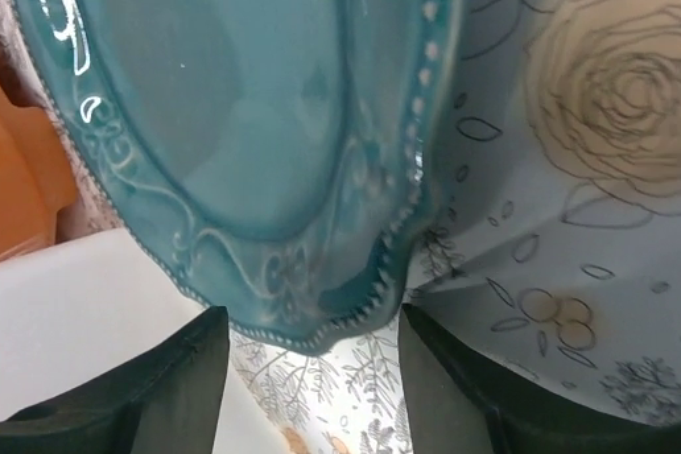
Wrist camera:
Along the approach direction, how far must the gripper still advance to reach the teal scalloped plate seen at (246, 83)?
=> 0.045 m
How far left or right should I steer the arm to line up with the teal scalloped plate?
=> 0.019 m left
